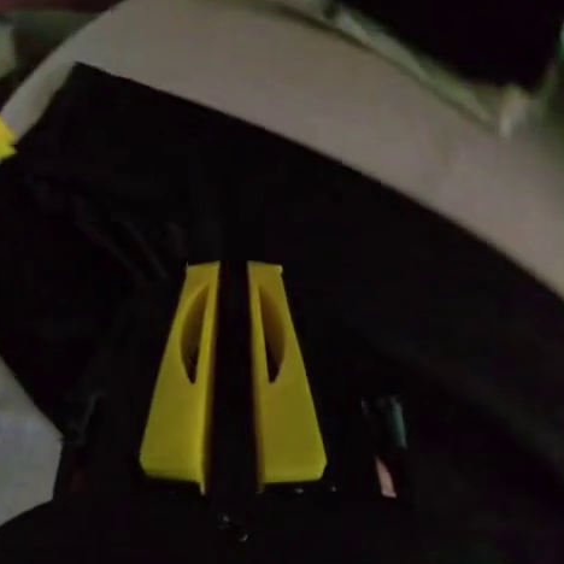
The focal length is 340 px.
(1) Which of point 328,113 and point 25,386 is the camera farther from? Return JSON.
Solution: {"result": "point 328,113"}
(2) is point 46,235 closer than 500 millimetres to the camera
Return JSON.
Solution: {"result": true}
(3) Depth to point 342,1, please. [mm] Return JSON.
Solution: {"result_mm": 358}
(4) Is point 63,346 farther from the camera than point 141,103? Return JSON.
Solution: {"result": false}
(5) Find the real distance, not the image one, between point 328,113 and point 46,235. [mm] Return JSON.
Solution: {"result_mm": 346}
